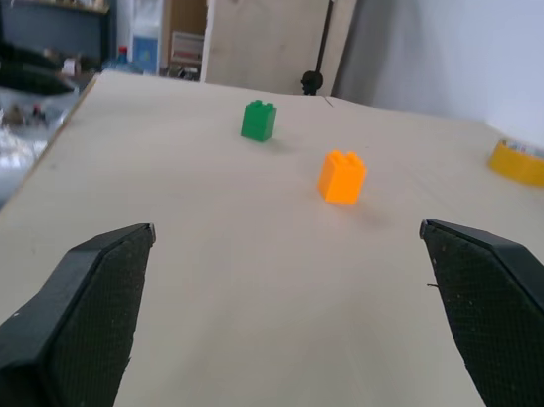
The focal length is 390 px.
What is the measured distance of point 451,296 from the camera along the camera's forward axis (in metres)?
0.089

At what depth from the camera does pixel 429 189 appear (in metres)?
0.452

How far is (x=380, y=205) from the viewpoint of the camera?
0.383 metres

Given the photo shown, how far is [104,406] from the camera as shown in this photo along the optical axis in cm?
7.1

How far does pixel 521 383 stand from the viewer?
66mm

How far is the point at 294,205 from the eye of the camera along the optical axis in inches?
13.67

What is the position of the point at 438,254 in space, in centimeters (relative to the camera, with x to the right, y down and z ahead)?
(4.1, 1.3, 9.6)

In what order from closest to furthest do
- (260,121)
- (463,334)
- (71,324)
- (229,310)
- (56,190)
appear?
1. (71,324)
2. (463,334)
3. (229,310)
4. (56,190)
5. (260,121)

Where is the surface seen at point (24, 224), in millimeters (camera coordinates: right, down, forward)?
(-163, 14, 255)

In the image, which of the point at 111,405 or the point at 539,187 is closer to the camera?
the point at 111,405

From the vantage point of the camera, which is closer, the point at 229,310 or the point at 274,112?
the point at 229,310

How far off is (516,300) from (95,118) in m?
0.454

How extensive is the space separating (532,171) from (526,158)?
21 millimetres

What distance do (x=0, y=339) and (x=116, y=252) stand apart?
1.02 inches

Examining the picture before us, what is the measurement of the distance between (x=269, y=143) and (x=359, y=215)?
6.82 inches

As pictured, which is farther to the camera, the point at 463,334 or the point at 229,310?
the point at 229,310

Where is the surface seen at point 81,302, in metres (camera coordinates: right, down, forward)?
(-0.031, 0.016, 0.064)

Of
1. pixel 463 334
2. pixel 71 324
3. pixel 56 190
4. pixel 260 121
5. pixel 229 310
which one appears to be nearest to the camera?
pixel 71 324

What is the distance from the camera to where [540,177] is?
553 millimetres

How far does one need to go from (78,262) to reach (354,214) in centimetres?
30.6

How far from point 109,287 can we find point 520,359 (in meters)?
0.075

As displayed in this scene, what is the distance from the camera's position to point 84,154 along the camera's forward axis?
360mm

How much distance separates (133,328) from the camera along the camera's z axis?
3.46 inches
